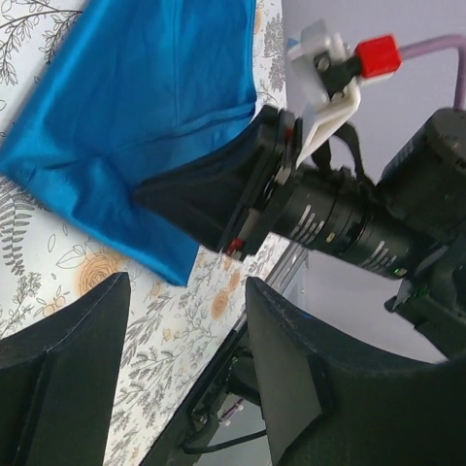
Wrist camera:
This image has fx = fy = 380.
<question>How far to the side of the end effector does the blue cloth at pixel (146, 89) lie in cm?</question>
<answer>Left 3 centimeters.</answer>
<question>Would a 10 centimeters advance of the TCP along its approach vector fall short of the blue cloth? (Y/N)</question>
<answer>Y.</answer>
